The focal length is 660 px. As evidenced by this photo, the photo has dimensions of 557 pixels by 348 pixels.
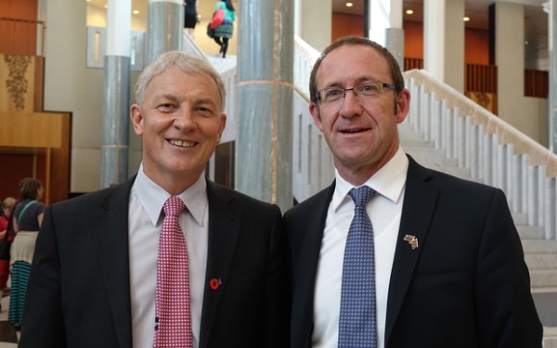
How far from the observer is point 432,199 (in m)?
2.08

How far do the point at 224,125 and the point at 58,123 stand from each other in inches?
559

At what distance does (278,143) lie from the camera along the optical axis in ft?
17.1

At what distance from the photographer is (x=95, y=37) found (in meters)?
15.8

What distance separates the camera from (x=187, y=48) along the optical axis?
1323 cm

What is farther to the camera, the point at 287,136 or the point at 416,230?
the point at 287,136

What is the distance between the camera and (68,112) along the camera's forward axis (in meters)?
15.6

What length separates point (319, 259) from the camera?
216 cm

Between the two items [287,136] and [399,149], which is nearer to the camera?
[399,149]

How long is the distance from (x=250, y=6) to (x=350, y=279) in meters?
3.67

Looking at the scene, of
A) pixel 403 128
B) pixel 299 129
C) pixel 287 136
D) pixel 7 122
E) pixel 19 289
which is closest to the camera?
pixel 287 136

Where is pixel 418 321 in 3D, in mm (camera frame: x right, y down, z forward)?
(411, 434, 1926)

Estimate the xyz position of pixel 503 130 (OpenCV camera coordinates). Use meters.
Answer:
(2.76, -0.54, 8.04)

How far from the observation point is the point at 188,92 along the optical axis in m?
2.07

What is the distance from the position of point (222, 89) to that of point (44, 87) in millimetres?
14363

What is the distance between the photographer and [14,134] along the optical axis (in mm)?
14922

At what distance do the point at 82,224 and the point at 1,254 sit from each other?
5686mm

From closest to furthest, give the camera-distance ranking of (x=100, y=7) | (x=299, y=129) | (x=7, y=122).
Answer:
(x=299, y=129)
(x=7, y=122)
(x=100, y=7)

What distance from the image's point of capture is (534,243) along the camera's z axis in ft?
24.0

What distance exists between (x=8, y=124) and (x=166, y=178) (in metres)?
14.1

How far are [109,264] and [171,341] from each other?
1.02ft

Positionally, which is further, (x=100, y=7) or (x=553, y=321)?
(x=100, y=7)

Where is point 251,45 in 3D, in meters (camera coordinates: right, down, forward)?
(-0.22, -1.03, 5.23)
